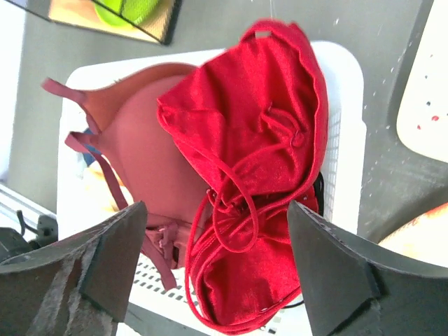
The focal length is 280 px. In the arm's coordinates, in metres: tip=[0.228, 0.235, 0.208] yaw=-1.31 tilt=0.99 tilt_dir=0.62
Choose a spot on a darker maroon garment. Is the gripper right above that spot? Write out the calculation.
Darker maroon garment: pixel (139, 147)
Going straight down, the gripper lands at: (249, 200)
Offset right in the picture ≈ -0.102 m
Offset up in the picture ≈ 0.042 m
Picture right, in the arm's axes = (cos(yaw), sin(yaw)) = (cos(-1.31), sin(-1.31)) = (0.258, -0.966)
Picture up, in the arm's axes = (-sin(yaw), cos(yaw)) = (0.966, 0.258)
Move = offset right × picture right + offset up × picture up = -0.102 × (0.258, -0.966) + 0.042 × (0.966, 0.258) = (0.014, 0.109) m
Goal = tip + move = (0.228, 0.235) + (0.014, 0.109) = (0.242, 0.344) m
Distance to move = √(0.014² + 0.109²) = 0.110 m
Lined up (within 0.02 m)? 0.110 ≥ 0.02, so no
